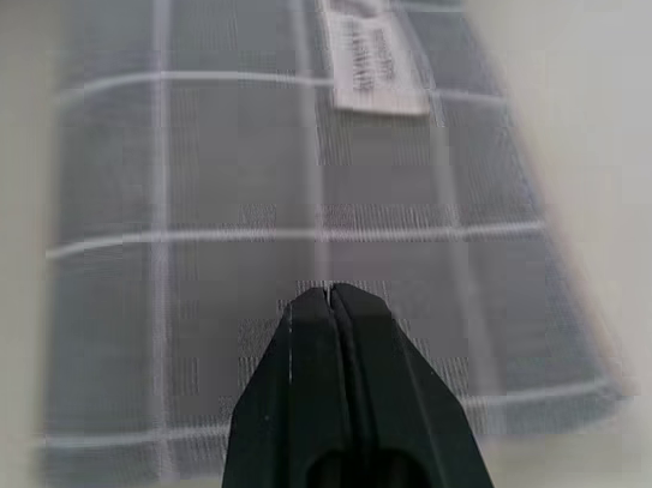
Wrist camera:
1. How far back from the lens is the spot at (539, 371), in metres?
0.109 metres
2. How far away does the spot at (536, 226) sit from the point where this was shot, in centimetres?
12.8 centimetres
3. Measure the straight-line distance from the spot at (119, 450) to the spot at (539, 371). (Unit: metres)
0.092 metres
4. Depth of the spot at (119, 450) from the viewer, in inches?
3.5 inches
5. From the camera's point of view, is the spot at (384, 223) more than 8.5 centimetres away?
yes
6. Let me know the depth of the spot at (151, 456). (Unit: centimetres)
8.9 centimetres
